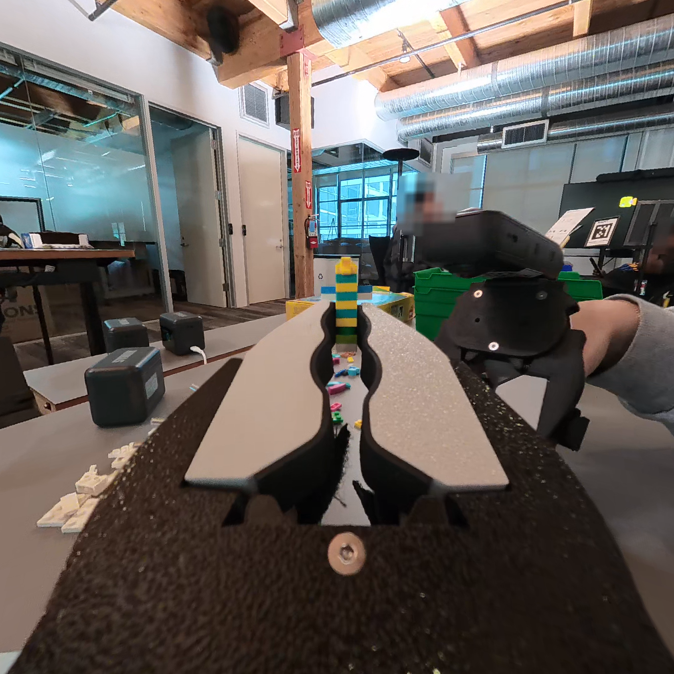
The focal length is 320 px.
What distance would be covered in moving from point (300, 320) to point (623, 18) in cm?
600.1

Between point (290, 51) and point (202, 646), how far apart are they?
4559 mm

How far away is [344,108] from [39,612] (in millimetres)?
5674

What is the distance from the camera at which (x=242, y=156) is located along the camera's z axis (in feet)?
14.83

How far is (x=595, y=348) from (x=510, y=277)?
0.239ft

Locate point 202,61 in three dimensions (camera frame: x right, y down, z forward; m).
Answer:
(-1.604, -3.312, 3.824)

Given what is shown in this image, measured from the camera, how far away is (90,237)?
129.00 inches

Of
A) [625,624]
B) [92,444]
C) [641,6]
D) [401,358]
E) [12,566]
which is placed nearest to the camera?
[625,624]

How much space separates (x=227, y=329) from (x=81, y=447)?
42.7cm

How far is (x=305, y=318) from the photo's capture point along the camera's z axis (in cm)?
11.4

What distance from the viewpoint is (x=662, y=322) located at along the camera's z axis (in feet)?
0.70

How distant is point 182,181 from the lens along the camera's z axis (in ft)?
15.39

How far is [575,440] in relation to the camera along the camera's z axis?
199 millimetres

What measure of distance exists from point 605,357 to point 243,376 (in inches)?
10.02

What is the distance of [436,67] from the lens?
462.0 centimetres

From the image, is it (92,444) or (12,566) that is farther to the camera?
(92,444)

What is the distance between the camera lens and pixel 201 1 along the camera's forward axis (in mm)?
3414

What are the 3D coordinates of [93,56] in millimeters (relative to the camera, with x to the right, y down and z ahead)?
(-2262, -2620, 2994)

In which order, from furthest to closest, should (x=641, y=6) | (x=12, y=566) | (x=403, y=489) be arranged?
(x=641, y=6) → (x=12, y=566) → (x=403, y=489)

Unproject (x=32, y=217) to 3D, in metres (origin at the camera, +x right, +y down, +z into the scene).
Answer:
(-1.820, -0.723, 1.957)

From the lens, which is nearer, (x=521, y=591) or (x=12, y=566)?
(x=521, y=591)

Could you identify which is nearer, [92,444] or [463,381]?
[463,381]

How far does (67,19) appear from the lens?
280.5 centimetres
